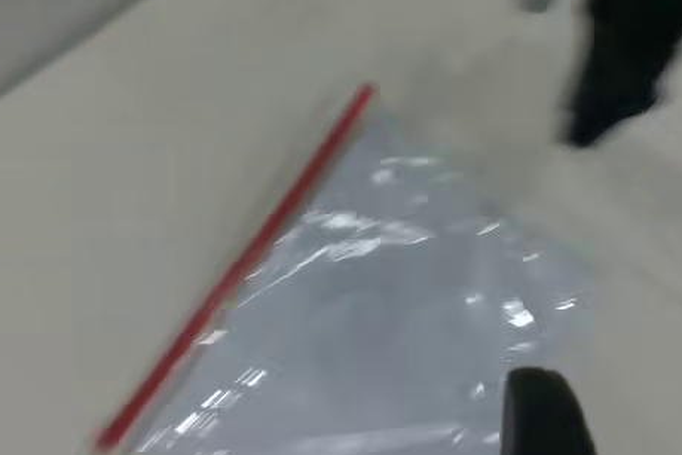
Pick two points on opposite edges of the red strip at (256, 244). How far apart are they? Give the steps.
Real span ≈ 27.6 cm
Opposite edges: (100, 453), (373, 89)
Span in pixels = √((373 − 100)² + (453 − 89)²) = 455 px
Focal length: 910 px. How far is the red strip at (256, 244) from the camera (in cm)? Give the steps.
Distance from the camera = focal length × real span ÷ span in pixels = 910 × 27.6 ÷ 455 = 55.2 cm
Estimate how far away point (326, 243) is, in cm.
53.9
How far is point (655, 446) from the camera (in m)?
0.541
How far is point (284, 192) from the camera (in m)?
0.549
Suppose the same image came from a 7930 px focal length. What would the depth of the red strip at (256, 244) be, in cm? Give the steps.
Distance from the camera = focal length × real span ÷ span in pixels = 7930 × 27.6 ÷ 455 = 481.0 cm
